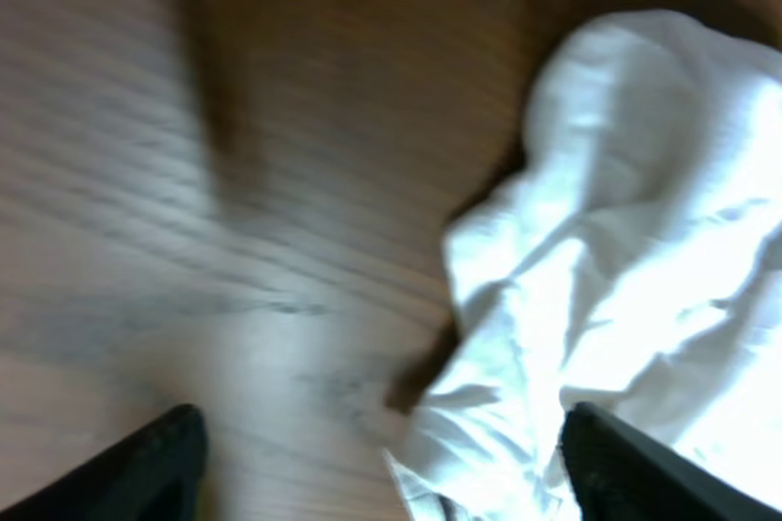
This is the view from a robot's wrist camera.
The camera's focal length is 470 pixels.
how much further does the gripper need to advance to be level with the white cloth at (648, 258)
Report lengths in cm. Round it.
Close to 5 cm.
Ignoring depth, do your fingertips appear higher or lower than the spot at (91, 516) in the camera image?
The fingertips are higher in the camera image.
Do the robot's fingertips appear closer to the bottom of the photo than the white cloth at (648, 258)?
Yes.
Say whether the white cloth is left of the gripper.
No.
